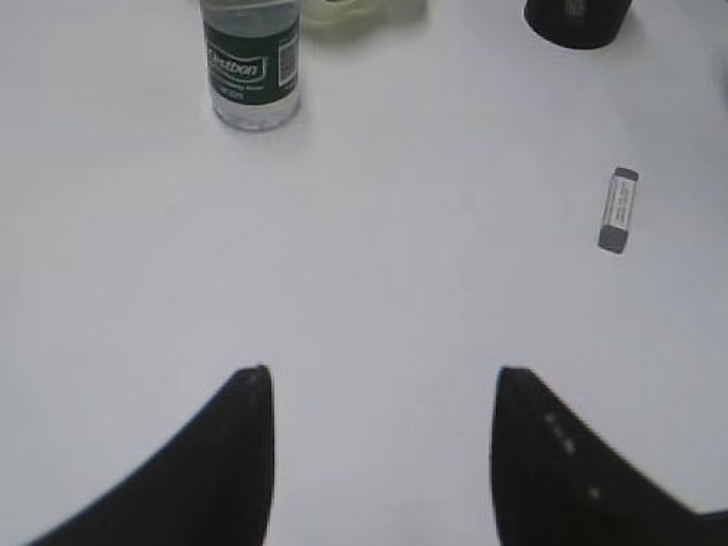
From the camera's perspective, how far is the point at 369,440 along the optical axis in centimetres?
36.3

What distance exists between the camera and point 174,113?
1.573 feet

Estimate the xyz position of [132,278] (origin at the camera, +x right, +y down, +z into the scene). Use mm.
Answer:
(-130, 3, 404)

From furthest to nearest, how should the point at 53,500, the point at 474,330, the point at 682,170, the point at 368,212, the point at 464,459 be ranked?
the point at 682,170, the point at 368,212, the point at 474,330, the point at 464,459, the point at 53,500

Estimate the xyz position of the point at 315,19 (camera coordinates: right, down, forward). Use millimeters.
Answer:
(-37, -192, 535)

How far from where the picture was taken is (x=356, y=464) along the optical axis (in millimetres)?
356

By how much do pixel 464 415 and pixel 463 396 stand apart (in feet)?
0.04

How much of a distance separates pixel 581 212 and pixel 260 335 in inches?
8.69

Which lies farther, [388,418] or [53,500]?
[388,418]

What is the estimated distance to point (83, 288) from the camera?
397 millimetres

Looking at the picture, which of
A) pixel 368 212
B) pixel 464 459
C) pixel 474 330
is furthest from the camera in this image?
pixel 368 212

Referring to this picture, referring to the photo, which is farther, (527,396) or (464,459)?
(464,459)

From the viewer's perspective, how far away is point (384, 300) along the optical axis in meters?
0.41

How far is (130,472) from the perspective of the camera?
0.34m

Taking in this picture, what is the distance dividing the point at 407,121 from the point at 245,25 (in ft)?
0.45

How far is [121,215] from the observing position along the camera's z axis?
427 mm

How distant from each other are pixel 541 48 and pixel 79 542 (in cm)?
55.0

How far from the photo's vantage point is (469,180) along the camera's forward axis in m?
0.47

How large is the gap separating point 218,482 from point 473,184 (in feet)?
1.31

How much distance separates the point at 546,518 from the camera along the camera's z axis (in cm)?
9.1

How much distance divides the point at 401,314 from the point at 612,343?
0.12 m

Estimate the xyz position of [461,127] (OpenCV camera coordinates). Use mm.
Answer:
(68, -102, 496)

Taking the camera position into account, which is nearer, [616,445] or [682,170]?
[616,445]
